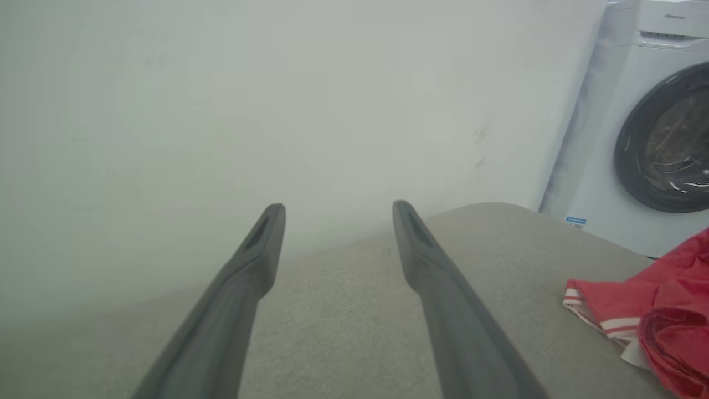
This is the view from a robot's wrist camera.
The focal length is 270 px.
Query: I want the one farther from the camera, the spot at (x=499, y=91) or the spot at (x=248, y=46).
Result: Out of the spot at (x=499, y=91) and the spot at (x=248, y=46), the one further from the camera is the spot at (x=499, y=91).
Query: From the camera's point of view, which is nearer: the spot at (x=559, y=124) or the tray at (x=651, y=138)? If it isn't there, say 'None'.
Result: None
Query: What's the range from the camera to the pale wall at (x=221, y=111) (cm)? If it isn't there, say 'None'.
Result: The camera is separated from the pale wall at (x=221, y=111) by 40.4cm.
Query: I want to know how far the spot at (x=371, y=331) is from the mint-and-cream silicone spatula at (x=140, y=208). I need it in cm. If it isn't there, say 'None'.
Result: None
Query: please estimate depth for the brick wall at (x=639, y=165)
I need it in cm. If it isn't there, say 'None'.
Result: None
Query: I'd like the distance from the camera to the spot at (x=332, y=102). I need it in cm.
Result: The depth of the spot at (x=332, y=102) is 48.9cm.
